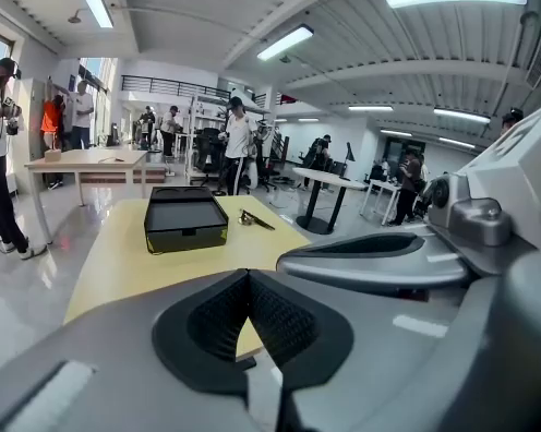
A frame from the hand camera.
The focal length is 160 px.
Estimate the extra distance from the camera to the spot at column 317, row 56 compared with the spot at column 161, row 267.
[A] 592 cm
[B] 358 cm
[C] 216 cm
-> [A]
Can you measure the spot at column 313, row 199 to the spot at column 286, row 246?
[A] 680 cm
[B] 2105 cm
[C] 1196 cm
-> [A]
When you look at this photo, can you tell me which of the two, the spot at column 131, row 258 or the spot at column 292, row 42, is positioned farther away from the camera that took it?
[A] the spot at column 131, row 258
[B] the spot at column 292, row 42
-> [B]
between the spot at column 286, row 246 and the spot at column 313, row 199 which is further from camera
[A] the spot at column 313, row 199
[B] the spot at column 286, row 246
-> [A]
